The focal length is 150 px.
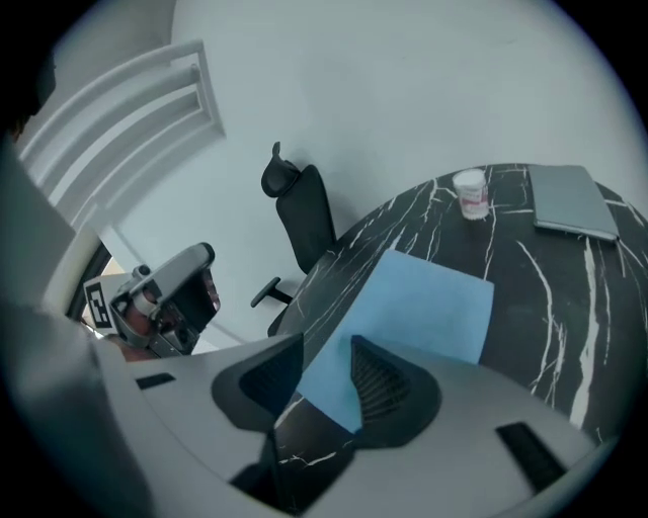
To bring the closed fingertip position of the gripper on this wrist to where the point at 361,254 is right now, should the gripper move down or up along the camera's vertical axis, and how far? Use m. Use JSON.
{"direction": "up", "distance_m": 0.064}

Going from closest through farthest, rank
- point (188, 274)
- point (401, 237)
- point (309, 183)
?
point (188, 274) < point (401, 237) < point (309, 183)

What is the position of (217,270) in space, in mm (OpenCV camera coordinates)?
(-676, 72, 825)

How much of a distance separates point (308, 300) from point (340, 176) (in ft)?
1.789

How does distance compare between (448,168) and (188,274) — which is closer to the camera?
(188,274)

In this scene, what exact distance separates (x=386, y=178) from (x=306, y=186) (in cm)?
30.7

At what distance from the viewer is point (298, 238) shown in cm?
81.8

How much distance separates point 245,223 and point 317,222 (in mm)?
584

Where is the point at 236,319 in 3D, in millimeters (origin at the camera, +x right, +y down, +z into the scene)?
(-601, 403, 893)

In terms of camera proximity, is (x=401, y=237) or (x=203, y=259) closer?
(x=203, y=259)

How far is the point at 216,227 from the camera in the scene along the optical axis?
81.3 cm

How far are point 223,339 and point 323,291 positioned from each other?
95.5 centimetres

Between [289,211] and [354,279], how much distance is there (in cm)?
59.6

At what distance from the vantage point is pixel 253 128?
646 mm

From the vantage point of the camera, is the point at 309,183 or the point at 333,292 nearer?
the point at 333,292

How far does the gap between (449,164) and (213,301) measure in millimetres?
650

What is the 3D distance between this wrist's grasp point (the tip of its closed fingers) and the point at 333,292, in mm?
231

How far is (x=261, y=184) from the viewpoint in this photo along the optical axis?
737 mm

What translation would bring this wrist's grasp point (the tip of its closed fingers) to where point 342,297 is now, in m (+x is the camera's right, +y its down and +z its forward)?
(0.041, 0.027, 0.199)

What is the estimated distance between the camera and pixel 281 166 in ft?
1.673

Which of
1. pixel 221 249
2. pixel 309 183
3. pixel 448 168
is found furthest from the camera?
pixel 221 249

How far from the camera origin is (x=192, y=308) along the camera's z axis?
5.73 inches

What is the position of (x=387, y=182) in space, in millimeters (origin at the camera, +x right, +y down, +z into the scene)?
(232, -292, 523)

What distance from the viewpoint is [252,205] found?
3.024 feet

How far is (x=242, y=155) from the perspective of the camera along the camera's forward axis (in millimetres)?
886

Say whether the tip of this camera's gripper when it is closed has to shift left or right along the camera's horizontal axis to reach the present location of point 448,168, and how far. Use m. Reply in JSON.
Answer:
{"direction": "right", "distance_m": 0.381}

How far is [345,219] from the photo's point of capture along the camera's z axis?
80.4cm
